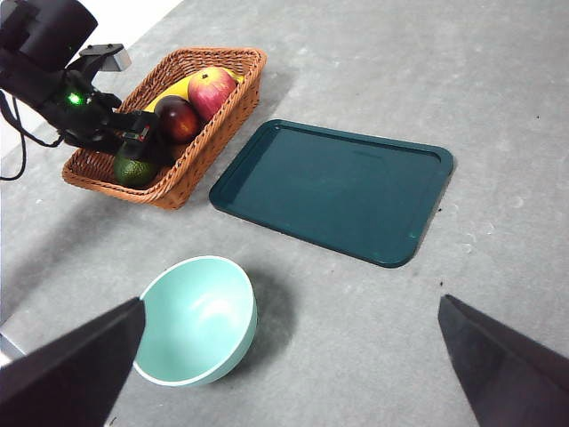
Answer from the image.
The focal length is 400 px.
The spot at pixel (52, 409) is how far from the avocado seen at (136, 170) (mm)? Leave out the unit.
466
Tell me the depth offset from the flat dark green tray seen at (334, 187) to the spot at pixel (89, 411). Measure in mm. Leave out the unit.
-372
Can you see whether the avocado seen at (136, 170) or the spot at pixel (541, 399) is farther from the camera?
avocado seen at (136, 170)
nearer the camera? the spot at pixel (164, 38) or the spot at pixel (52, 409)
spot at pixel (52, 409)
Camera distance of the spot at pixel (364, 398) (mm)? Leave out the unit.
326
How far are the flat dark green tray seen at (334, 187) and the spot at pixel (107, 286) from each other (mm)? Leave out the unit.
292
